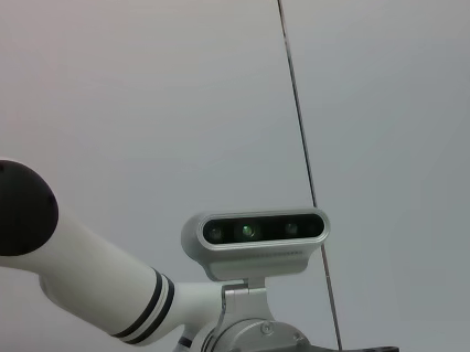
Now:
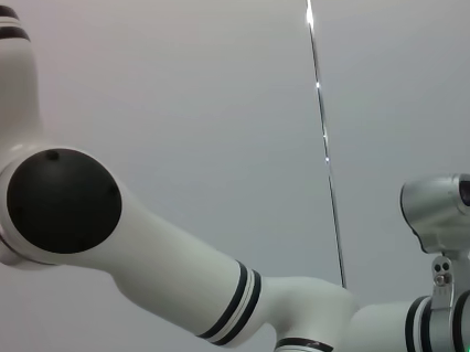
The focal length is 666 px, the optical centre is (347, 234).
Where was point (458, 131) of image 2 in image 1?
[427, 89]
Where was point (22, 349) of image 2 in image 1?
[15, 322]
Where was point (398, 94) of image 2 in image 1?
[367, 54]
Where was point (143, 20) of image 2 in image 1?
out of view
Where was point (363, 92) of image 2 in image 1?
[332, 54]
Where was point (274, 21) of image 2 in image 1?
out of view
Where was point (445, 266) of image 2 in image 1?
moved
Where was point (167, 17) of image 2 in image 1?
out of view
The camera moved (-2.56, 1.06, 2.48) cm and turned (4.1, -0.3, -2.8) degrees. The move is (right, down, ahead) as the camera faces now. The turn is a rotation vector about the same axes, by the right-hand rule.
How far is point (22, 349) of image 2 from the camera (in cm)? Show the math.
In image 1: (15, 322)
Lens distortion: too large to triangulate
Estimated depth ~ 72.9 cm
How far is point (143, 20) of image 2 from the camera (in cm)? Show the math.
In image 1: out of view, so can't triangulate
Estimated depth ~ 79.8 cm
